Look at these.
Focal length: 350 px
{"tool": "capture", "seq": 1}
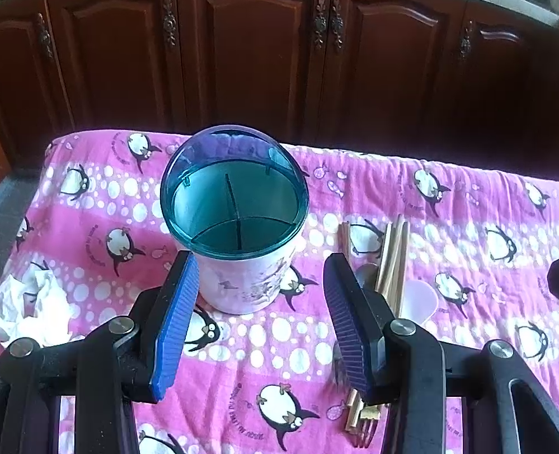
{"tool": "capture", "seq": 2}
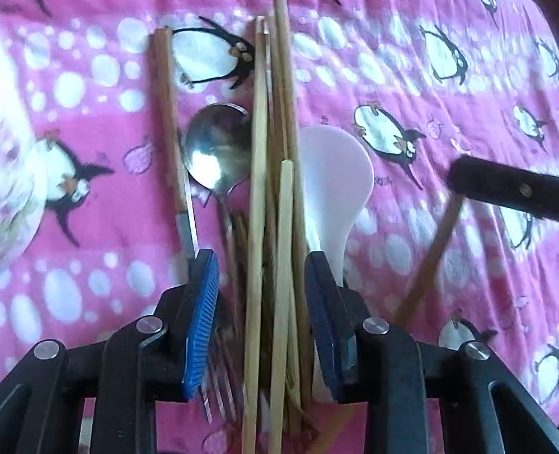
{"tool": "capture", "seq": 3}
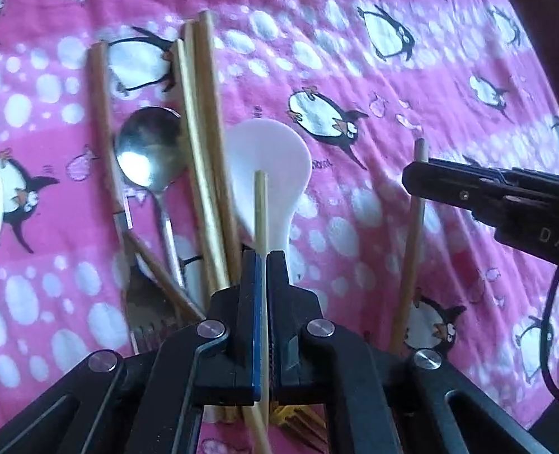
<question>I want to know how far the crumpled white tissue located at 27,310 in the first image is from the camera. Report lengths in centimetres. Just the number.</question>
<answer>28.3</answer>
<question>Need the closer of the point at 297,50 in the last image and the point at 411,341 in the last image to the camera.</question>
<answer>point at 411,341 in the last image</answer>
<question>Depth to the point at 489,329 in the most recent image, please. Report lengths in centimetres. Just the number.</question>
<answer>19.4</answer>
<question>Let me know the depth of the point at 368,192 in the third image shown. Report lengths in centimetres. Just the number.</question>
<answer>19.9</answer>
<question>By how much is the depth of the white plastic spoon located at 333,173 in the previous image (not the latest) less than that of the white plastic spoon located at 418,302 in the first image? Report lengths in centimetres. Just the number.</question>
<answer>16.6</answer>
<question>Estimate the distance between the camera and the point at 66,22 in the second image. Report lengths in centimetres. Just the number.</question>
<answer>14.9</answer>
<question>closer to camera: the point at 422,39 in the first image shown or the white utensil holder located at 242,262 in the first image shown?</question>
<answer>white utensil holder located at 242,262 in the first image shown</answer>
